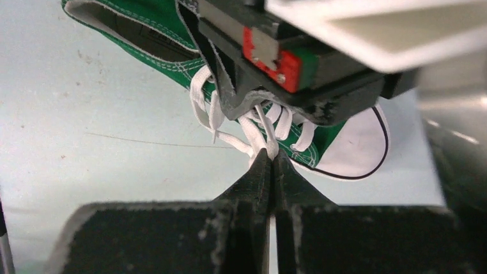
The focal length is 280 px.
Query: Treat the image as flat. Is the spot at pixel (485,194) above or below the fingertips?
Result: below
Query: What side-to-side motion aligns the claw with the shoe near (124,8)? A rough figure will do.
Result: 10 cm left
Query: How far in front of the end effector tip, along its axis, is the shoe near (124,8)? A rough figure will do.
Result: 9 cm
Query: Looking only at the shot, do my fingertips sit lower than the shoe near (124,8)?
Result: yes
